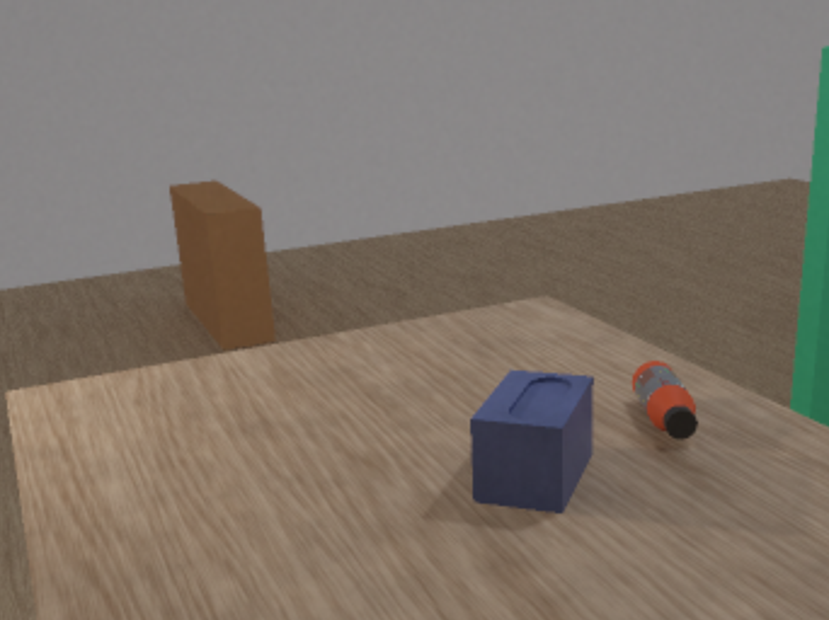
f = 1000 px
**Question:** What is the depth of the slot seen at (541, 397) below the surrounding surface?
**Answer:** 5 mm.

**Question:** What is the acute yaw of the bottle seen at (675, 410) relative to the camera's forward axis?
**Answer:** 0°.

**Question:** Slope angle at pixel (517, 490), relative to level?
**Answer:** 90°.

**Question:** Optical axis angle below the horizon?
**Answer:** 17°.

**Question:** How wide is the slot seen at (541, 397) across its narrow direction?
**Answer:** 39 mm.

